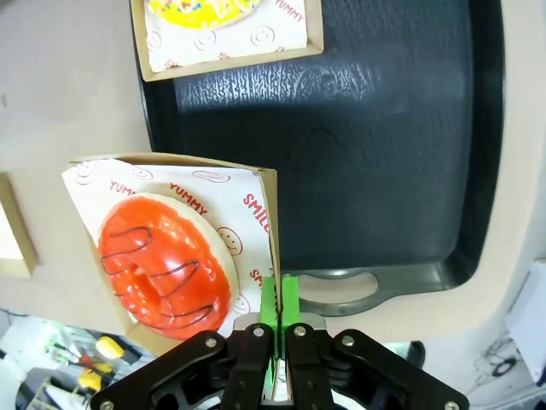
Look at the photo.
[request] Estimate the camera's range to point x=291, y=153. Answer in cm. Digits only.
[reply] 25.0
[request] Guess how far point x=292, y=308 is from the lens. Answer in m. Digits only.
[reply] 0.119
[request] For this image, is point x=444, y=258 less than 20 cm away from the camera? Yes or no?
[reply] No.
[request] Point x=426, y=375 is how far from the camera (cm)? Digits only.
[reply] 7.4
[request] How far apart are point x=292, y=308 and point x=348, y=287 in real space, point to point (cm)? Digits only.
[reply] 19.7
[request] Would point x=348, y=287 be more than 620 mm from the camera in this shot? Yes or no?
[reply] No.
